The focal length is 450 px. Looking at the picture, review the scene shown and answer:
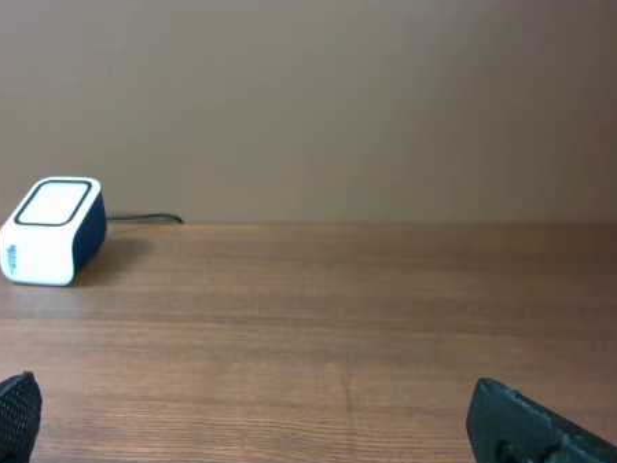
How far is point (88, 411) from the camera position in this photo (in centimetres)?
31.2

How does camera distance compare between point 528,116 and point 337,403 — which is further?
point 528,116

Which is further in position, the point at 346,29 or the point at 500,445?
the point at 346,29

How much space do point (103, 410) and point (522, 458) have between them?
0.315 m

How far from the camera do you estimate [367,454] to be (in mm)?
300

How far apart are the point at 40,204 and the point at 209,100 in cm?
24.1

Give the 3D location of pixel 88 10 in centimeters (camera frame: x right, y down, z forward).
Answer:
(-26.3, -26.5, 50.4)

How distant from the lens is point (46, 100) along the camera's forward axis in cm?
54.3

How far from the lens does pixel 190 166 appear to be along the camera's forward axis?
596 mm

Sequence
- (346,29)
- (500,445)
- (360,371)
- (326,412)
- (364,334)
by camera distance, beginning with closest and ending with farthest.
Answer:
1. (500,445)
2. (326,412)
3. (360,371)
4. (364,334)
5. (346,29)

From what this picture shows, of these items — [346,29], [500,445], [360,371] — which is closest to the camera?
[500,445]

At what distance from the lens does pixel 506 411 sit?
86 millimetres

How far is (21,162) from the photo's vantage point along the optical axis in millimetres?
573

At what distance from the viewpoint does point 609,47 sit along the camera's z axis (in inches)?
22.67

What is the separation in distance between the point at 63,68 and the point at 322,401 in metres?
0.499

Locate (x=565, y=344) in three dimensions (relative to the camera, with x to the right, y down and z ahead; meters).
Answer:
(0.226, 0.100, 0.422)

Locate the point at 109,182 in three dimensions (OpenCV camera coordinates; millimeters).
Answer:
(-279, -70, 597)

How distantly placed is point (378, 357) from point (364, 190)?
292 millimetres

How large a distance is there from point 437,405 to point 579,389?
0.117 m

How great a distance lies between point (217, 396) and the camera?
33.6cm

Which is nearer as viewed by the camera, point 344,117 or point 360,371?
point 360,371

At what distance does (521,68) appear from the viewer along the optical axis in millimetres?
577

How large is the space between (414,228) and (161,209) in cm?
35.6
